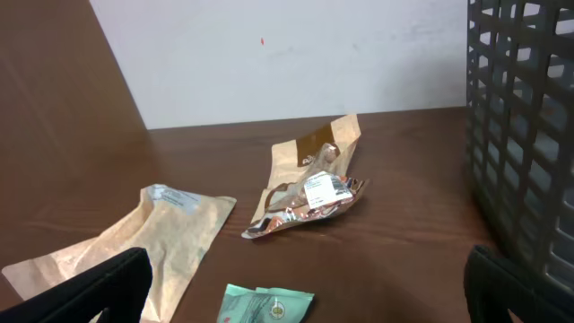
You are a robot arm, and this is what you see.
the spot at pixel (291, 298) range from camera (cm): 24.1
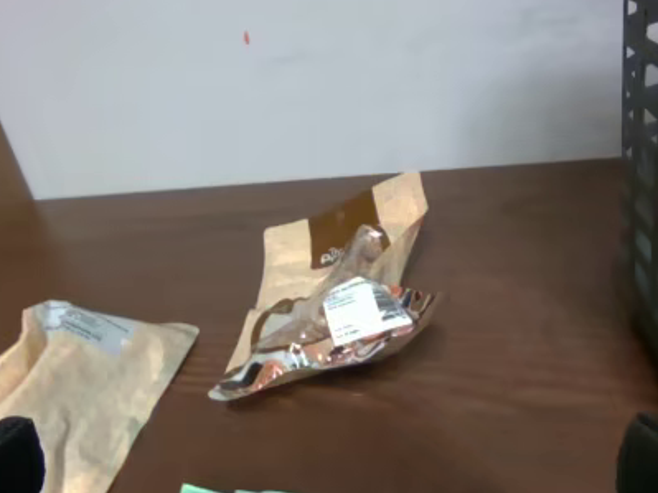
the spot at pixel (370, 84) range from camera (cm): 58.5
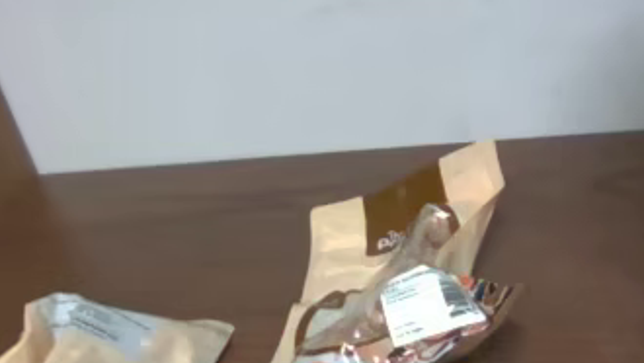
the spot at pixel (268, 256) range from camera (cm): 49.8
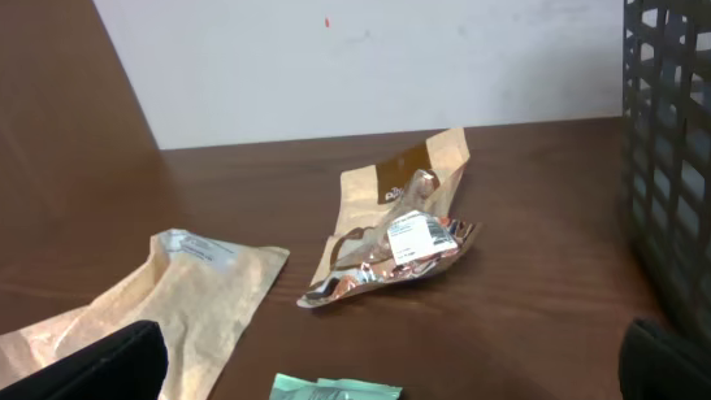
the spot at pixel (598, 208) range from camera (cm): 39.6
